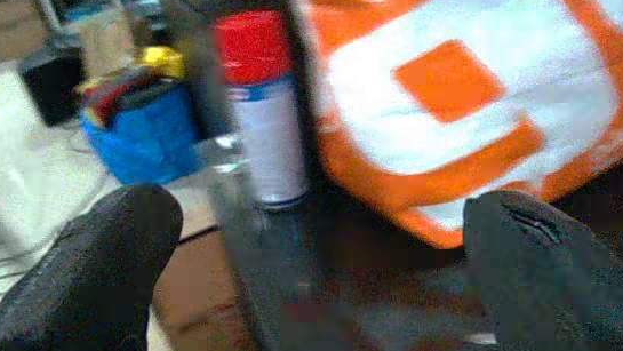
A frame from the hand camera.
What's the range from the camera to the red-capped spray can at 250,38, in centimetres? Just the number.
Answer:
38.6
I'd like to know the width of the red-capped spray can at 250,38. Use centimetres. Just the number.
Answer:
5.9
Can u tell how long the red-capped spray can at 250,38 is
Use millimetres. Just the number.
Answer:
198
